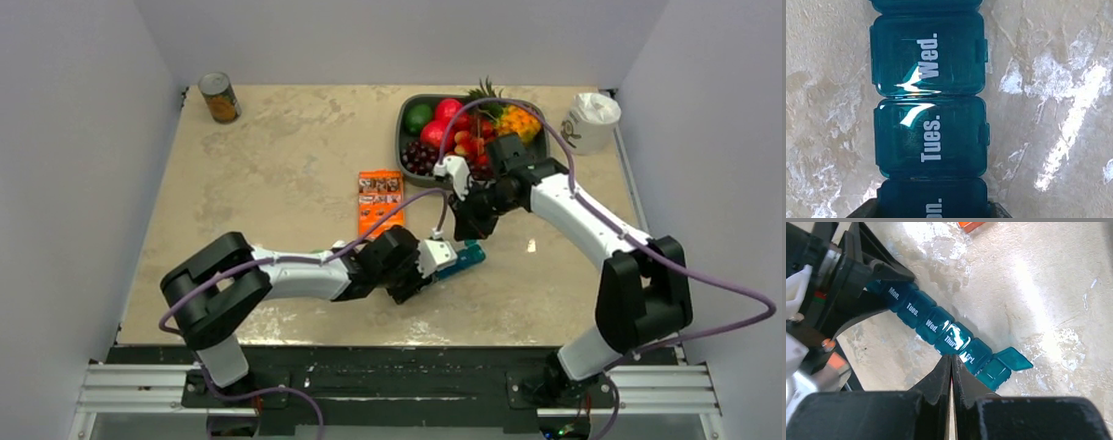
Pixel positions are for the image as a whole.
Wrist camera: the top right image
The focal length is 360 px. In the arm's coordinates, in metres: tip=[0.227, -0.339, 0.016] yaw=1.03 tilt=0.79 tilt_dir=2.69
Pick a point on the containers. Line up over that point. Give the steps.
Containers: at (929, 125)
Spot straight below the gripper: (934, 210)
Error right in the image ~ 0.000 m
Error up in the image ~ 0.035 m
Image right, in the arm's axes = (cos(yaw), sin(yaw)) = (cos(1.03), sin(1.03)) = (0.515, 0.857)
Image up, in the arm's axes = (-sin(yaw), cos(yaw)) = (-0.857, 0.515)
Move = error right * image right + error up * image up = 0.000 * (0.515, 0.857) + 0.035 * (-0.857, 0.515) = (-0.030, 0.018) m
Target = tip + move = (0.227, -0.339) + (-0.030, 0.018) = (0.197, -0.321) m
Length of the move = sqrt((-0.030)**2 + 0.018**2) = 0.035 m
Lined up already (within 0.02 m)? 0.035 >= 0.02, so no
